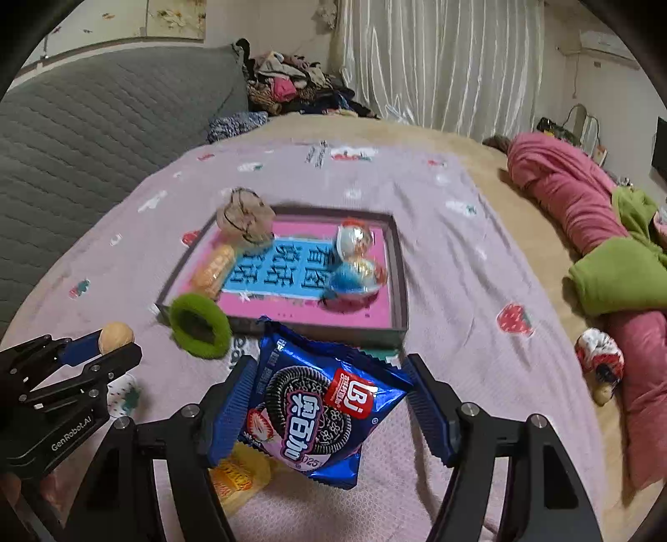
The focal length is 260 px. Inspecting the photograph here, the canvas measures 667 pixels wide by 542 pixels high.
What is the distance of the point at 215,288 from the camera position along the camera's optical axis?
304 millimetres

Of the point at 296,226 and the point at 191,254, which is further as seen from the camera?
the point at 296,226

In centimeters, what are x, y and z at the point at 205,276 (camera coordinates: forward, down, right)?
(30.2, -2.0, -16.2)

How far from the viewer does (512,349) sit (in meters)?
0.250

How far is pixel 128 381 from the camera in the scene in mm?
211

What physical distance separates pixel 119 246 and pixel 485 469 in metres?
0.586

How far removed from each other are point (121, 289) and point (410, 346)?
16.73 inches

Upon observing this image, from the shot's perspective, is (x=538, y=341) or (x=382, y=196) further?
(x=382, y=196)

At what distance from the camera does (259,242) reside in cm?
35.7

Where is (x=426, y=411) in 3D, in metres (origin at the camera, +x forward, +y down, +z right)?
(0.082, 0.044, 0.035)

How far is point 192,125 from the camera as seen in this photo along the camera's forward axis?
2.761 ft

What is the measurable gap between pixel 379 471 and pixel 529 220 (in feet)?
2.197

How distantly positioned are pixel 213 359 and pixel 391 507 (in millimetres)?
229

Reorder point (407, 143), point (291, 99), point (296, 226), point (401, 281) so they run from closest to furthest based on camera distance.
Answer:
point (401, 281) → point (296, 226) → point (407, 143) → point (291, 99)

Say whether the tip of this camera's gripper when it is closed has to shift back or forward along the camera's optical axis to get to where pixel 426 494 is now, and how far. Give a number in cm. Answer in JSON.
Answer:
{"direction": "forward", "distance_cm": 2.4}

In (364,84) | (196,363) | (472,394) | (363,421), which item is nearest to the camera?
(363,421)

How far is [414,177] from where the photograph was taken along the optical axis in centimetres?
56.7

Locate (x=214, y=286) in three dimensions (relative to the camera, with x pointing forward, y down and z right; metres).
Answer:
(0.300, -0.006, -0.148)

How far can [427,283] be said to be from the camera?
331 mm

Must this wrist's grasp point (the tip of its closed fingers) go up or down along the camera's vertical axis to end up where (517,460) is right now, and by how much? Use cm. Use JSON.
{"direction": "down", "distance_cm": 1.9}

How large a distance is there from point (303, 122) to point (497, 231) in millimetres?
1120

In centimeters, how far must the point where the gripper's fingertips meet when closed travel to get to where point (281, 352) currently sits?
3.9

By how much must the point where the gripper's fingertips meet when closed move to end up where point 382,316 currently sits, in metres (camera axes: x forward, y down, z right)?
(0.164, -0.007, 0.058)

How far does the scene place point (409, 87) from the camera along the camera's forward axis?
169.5 centimetres

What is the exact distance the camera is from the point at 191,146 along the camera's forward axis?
873mm

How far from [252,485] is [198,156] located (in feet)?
2.929

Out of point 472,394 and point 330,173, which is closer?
point 472,394
